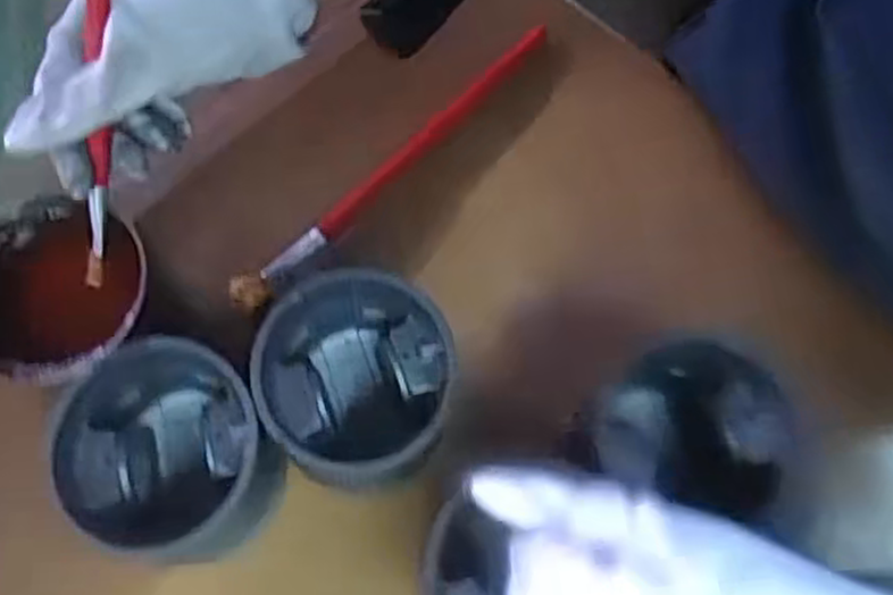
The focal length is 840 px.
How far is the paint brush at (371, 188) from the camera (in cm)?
52.2
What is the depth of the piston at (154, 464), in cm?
39.3
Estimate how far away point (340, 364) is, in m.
0.363
